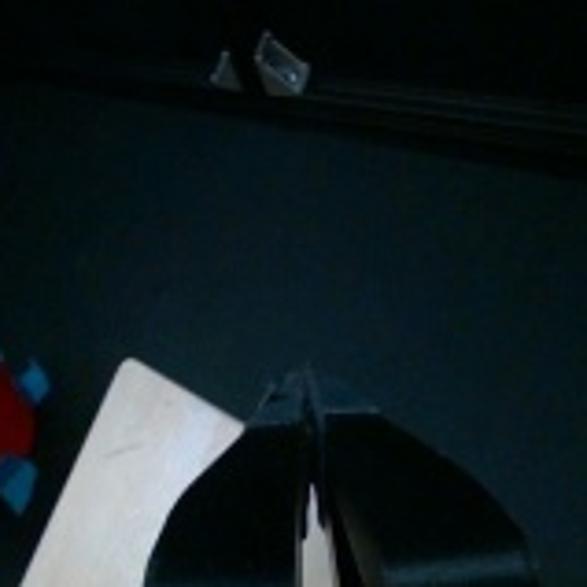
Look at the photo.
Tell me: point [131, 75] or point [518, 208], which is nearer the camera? Point [518, 208].
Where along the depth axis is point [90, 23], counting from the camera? 515 mm.
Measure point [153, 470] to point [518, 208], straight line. 235 mm.
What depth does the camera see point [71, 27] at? 532 mm.
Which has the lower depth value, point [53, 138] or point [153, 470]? Point [153, 470].
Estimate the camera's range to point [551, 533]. 271 mm.
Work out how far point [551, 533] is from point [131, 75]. 430 mm.
